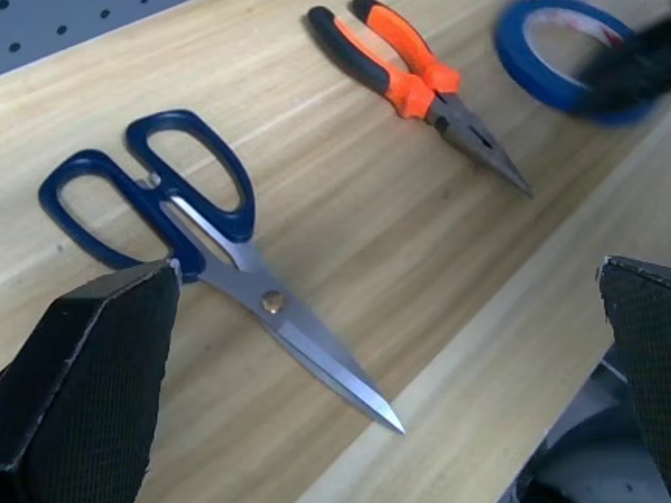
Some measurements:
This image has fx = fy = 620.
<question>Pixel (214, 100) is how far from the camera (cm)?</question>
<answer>30.8 centimeters</answer>
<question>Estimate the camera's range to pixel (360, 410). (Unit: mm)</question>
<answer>236 millimeters</answer>
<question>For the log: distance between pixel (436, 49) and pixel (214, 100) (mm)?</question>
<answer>141 millimeters</answer>
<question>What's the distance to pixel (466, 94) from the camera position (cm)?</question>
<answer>34.5 centimeters</answer>
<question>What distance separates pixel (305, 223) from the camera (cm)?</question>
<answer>27.7 centimeters</answer>
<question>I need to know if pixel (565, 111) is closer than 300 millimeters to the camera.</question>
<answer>No</answer>
